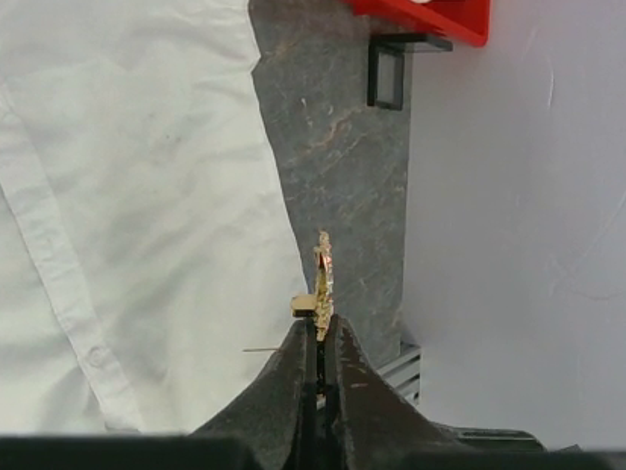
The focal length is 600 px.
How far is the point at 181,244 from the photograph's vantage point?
48.3 cm

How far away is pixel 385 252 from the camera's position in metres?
0.77

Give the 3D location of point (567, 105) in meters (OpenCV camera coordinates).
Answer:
(0.313, -0.159, 0.725)

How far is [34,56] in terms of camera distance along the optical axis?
0.37m

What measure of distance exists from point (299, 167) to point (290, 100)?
0.216 ft

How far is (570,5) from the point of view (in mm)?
715

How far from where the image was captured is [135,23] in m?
0.43

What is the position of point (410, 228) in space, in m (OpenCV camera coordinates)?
(0.138, -0.009, 0.840)

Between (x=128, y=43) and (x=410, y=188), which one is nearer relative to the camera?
(x=128, y=43)

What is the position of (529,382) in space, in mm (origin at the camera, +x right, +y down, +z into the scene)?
(292, 199, 783)

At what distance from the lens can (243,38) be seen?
506mm

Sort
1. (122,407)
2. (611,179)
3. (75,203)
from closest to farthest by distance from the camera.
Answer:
1. (75,203)
2. (122,407)
3. (611,179)

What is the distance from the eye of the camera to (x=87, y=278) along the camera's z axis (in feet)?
1.36

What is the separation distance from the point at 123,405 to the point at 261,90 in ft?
0.97

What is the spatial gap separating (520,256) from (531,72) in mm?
236

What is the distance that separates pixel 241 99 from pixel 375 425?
18.53 inches

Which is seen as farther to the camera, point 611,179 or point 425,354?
point 425,354

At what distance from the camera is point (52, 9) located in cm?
38.0

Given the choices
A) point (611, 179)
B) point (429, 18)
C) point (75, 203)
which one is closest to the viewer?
point (75, 203)

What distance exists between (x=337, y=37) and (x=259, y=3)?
12.3 cm

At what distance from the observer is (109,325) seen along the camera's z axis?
1.411 ft

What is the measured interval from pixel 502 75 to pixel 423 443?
0.77 metres

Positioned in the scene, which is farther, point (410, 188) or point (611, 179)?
point (410, 188)
